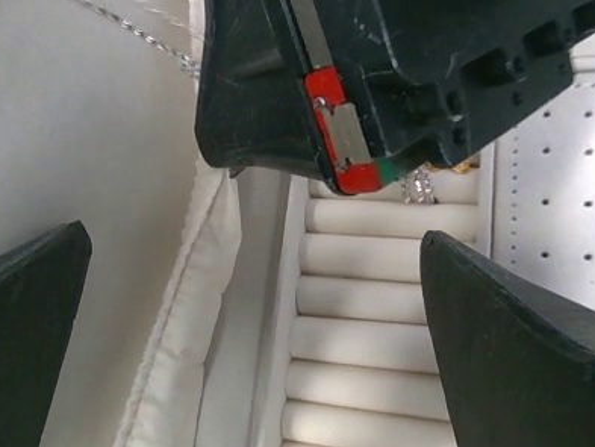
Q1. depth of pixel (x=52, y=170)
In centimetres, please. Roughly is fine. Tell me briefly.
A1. From the viewpoint of this photo, pixel (x=52, y=170) is 14 centimetres away.

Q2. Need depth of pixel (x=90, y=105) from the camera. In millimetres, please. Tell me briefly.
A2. Pixel (x=90, y=105) appears at a camera distance of 150 millimetres.

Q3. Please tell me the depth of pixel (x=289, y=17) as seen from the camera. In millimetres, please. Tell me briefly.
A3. The estimated depth of pixel (x=289, y=17) from the camera is 81 millimetres.

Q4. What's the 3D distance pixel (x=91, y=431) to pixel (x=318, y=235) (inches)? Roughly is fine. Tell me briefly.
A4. The actual distance between pixel (x=91, y=431) and pixel (x=318, y=235) is close to 4 inches.

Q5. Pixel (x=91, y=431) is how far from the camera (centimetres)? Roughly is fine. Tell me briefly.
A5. The z-distance from the camera to pixel (x=91, y=431) is 16 centimetres.

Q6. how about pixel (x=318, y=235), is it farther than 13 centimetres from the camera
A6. Yes

